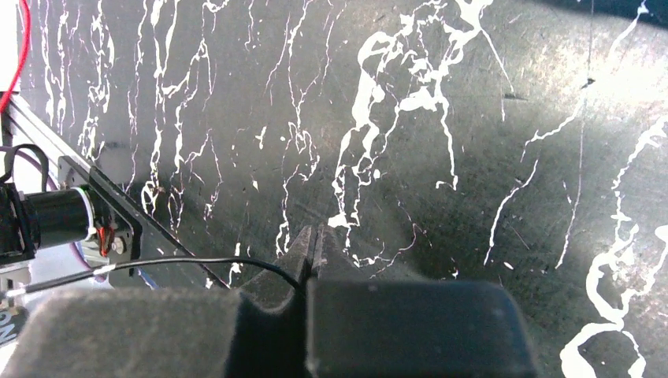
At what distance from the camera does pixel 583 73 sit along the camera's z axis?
0.13m

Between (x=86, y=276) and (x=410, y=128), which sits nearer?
(x=410, y=128)

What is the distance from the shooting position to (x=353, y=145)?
0.20 meters

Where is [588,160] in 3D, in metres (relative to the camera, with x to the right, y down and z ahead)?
(0.103, -0.013, 0.137)

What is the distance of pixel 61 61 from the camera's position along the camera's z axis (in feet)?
1.35

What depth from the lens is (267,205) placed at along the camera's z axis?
0.24 metres

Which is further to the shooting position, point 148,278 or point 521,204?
point 148,278

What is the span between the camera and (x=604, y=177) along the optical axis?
135mm

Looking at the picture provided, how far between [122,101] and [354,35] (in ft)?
0.89

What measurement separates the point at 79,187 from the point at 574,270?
48.6 cm

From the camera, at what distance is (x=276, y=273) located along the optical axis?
0.294ft

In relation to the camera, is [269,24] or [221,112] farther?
[221,112]

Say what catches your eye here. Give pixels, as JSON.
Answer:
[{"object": "thin black cable", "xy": [220, 260]}]

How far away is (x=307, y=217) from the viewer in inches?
8.84

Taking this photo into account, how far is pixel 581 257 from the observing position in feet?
0.47

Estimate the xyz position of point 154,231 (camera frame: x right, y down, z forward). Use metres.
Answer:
(-0.186, 0.040, 0.349)

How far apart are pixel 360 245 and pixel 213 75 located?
0.17m

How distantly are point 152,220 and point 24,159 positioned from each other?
346 millimetres
